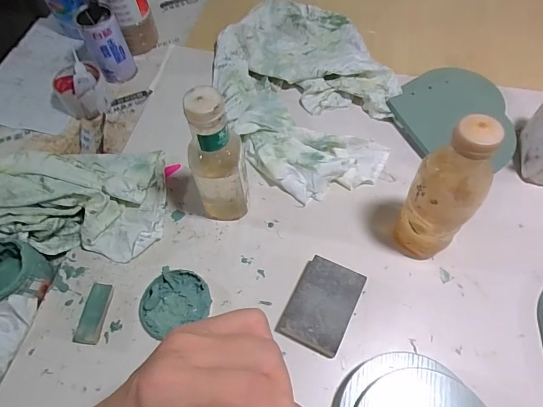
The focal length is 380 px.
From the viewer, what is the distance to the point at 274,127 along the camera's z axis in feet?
1.91

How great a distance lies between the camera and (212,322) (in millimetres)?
216

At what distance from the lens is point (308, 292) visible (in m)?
0.46

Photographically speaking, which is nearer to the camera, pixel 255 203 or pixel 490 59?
pixel 255 203

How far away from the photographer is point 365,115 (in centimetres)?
62.8

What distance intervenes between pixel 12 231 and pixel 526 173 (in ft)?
2.25

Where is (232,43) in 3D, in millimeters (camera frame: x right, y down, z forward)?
(-70, -290, 693)

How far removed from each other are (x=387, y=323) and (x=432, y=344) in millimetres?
53

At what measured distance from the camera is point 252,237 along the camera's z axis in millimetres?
518

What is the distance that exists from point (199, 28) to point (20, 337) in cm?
63.1

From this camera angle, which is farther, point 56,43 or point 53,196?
point 56,43

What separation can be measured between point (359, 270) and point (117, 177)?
35.8 cm

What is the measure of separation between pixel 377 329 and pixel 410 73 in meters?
0.46

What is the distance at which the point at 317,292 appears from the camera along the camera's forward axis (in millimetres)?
454

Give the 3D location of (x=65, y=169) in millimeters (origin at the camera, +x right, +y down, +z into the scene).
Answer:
(-271, -45, 503)

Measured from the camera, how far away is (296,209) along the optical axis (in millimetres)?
536

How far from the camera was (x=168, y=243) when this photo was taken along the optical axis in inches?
20.21

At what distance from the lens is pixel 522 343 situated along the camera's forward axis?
17.30 inches

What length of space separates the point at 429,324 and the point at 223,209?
29.2cm

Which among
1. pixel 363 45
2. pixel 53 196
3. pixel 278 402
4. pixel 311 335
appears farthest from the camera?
pixel 363 45

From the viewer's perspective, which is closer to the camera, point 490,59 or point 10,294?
point 10,294

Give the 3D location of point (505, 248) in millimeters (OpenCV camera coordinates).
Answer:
(304, 58, 500)

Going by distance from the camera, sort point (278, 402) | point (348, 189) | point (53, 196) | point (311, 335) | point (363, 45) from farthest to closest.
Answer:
point (363, 45), point (348, 189), point (53, 196), point (311, 335), point (278, 402)
